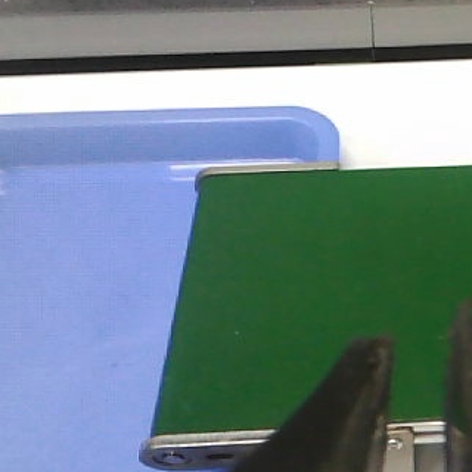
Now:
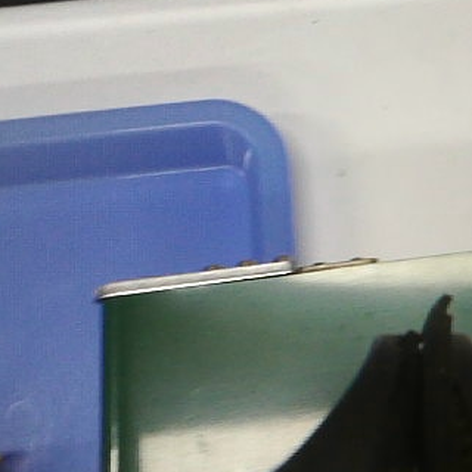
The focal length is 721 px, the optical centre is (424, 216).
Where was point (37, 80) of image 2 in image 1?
[166, 109]
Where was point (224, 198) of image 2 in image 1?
hidden
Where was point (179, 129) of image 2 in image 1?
[264, 120]
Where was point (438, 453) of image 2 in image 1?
on the gripper
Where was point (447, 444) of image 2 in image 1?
on the gripper
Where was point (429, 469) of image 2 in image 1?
on the gripper
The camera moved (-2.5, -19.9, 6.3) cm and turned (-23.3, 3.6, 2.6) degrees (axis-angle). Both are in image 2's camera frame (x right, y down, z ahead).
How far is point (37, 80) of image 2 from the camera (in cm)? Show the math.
Match in image 1: (166, 109)
Lens distortion: small
Corrected for the turn = (166, 109) rotated by (23.3, -3.6, -2.6) degrees = (53, -222)
Disparity in y = -222 − 80 = -302 px
Pixels from centre = -222 − 216 = -438 px
Depth = (focal length × move down − pixels from centre × move ahead) / disparity = (721 × (-19.9) − (-438) × 6.3) / (-302) = (-14347.9 − (-2759.4)) / (-302) = -11588.5 / (-302) = 38.4 cm
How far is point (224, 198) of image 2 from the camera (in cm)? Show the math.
Match in image 1: hidden, so can't triangulate
Depth by eye ≈ 36.4 cm
